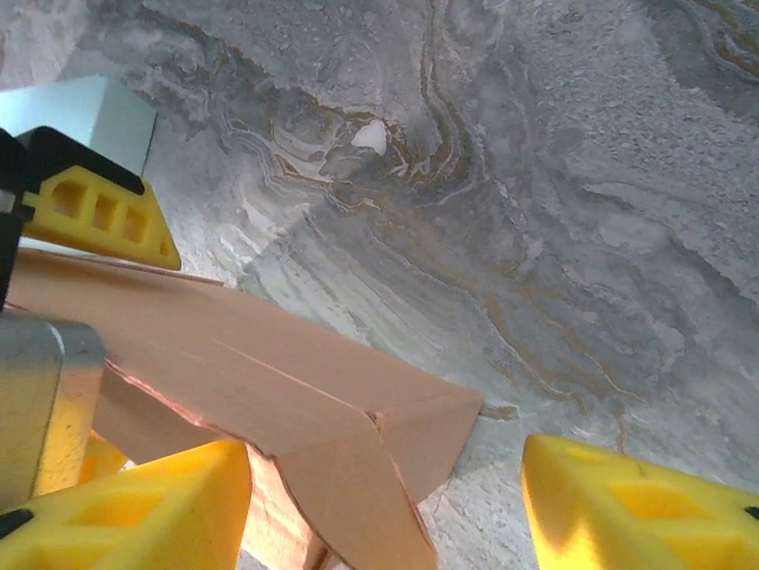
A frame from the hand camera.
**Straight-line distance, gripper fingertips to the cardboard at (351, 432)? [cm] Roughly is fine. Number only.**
1

